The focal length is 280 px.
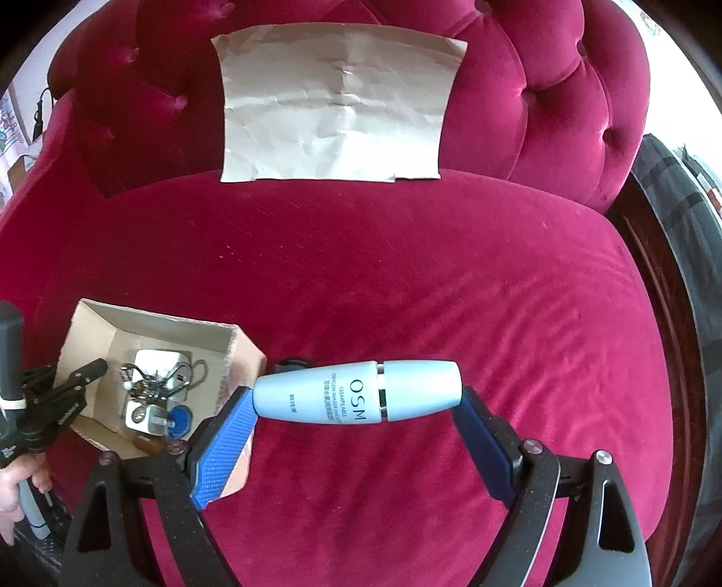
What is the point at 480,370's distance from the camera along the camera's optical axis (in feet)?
0.715

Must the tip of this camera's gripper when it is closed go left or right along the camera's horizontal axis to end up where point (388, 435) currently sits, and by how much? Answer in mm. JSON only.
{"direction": "right", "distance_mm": 24}

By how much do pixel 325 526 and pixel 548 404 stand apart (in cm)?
22.0

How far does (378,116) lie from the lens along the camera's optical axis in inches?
11.61

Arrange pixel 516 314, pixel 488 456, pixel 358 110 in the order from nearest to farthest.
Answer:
pixel 488 456
pixel 516 314
pixel 358 110

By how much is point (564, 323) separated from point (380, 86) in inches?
13.85

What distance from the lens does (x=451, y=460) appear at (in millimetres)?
187

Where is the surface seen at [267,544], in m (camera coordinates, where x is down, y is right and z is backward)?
(0.182, -0.070, -0.154)

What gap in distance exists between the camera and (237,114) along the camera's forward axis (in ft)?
0.922

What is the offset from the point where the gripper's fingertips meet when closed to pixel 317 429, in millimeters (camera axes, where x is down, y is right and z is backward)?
(53, -31, -71)

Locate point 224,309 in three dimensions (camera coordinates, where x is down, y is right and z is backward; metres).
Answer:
(-0.004, -0.124, -0.242)

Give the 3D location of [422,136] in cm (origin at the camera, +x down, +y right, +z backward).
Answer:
(-23.9, 9.0, -31.0)

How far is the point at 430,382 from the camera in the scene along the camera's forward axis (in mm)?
103

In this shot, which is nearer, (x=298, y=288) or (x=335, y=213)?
(x=298, y=288)

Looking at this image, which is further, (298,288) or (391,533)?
(298,288)

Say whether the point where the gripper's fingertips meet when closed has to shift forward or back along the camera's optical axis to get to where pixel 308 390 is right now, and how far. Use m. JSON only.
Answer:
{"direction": "back", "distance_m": 0.021}

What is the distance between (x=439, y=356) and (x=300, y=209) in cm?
21.7

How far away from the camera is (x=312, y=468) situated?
18.6 centimetres

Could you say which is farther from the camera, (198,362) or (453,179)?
(453,179)

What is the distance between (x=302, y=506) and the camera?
17.2cm

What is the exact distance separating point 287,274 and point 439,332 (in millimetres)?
150

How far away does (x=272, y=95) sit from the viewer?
268mm

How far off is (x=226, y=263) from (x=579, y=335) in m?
0.388

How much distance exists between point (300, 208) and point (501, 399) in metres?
0.284

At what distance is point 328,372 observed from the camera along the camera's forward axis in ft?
0.365

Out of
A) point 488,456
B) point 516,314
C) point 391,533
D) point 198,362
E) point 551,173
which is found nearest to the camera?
point 488,456

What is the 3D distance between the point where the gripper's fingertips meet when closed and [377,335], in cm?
10.6
